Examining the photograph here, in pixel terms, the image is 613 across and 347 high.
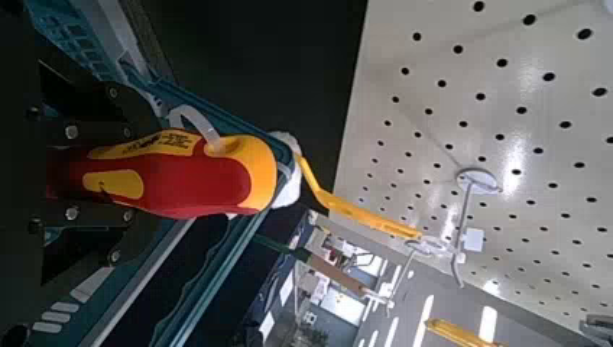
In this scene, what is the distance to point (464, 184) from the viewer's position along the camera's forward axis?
29.8cm

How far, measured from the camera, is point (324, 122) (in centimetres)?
35.3

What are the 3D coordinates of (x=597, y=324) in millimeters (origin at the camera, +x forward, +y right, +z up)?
(222, 205, -105)

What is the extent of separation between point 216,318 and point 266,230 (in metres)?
0.471

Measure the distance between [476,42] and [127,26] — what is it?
8.37 inches

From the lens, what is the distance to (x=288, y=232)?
1631 mm

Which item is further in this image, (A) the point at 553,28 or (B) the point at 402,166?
(B) the point at 402,166

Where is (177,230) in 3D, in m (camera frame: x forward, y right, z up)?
(0.319, -0.134, -0.054)

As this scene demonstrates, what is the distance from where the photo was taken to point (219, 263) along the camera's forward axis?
155mm

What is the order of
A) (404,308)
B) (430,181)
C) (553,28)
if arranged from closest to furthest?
(553,28), (430,181), (404,308)

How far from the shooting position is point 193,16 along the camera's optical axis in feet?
1.055

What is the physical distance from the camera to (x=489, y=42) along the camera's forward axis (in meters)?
0.198

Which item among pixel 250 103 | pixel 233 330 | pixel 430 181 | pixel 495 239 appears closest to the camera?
pixel 430 181

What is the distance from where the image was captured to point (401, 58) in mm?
235

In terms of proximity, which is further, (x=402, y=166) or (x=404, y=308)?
(x=404, y=308)

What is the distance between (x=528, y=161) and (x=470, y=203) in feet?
0.260

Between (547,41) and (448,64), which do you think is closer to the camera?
(547,41)

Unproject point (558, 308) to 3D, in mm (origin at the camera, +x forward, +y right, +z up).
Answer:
(390, 313, -165)

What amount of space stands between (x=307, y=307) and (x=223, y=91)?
17.727 feet

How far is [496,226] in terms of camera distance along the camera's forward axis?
0.325 m

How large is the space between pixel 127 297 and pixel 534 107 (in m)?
0.361

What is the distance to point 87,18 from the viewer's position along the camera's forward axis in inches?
6.72

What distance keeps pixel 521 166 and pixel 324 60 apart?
0.191 m
